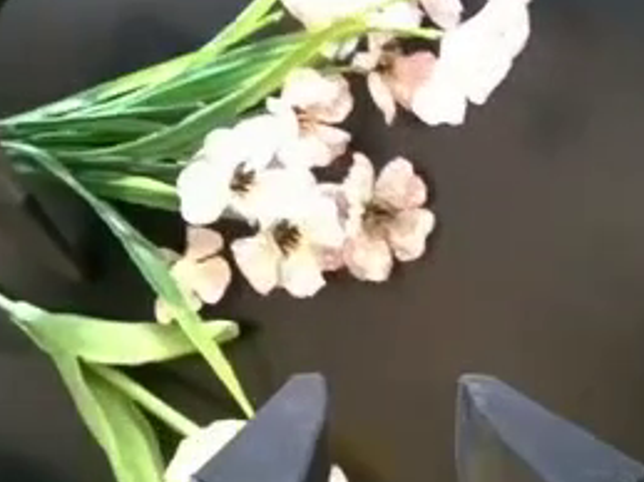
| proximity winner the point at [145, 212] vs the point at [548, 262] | point at [548, 262] |
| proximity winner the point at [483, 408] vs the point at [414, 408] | point at [483, 408] |
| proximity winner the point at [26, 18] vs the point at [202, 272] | point at [202, 272] |
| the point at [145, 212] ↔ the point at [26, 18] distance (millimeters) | 115 |
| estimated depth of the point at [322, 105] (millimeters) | 235 |
